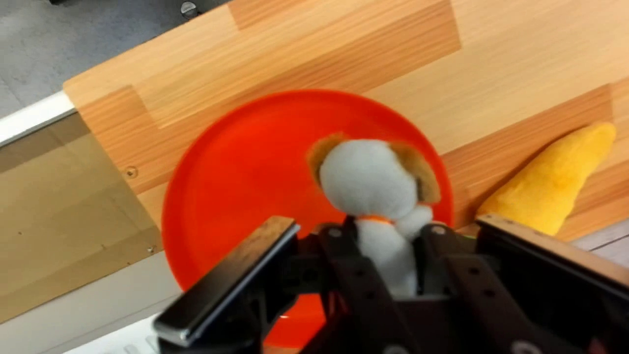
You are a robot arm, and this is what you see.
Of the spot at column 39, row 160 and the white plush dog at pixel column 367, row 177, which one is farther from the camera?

the spot at column 39, row 160

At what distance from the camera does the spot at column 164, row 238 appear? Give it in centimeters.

22.5cm

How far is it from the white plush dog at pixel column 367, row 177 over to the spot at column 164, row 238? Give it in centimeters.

14.4cm

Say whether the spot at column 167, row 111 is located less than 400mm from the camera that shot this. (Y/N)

Y

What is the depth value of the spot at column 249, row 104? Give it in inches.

8.0in

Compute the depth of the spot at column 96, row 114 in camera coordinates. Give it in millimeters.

208mm

